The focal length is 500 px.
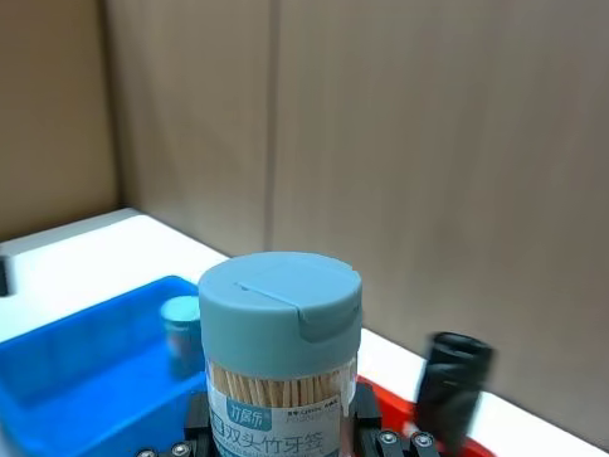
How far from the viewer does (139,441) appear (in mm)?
394

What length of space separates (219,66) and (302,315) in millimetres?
627

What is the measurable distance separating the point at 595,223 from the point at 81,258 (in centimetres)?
67.9

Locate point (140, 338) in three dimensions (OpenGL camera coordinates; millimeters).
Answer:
(-193, -129, -566)

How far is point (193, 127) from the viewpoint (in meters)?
0.760

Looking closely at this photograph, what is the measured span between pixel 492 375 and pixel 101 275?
542mm

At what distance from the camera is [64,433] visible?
446mm

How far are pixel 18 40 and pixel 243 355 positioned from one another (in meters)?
0.799

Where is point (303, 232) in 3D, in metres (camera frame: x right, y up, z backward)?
(-0.002, -0.006, -0.672)

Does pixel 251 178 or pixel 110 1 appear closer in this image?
pixel 251 178

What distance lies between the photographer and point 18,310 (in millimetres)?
617

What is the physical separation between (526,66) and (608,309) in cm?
22.6

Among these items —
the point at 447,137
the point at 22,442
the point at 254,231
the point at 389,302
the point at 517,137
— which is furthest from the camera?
the point at 254,231

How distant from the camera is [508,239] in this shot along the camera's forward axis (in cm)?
49.6

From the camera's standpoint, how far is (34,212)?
82.1 cm

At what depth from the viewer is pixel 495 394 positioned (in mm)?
551

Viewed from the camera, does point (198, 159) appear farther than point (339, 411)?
Yes

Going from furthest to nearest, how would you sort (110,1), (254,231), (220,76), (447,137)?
(110,1), (254,231), (220,76), (447,137)

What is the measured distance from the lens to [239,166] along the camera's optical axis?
2.355 feet

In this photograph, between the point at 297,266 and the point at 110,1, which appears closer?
the point at 297,266

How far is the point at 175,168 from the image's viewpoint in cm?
82.0

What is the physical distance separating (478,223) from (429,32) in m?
0.193

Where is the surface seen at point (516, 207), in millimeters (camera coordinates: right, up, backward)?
(199, 20, -482)
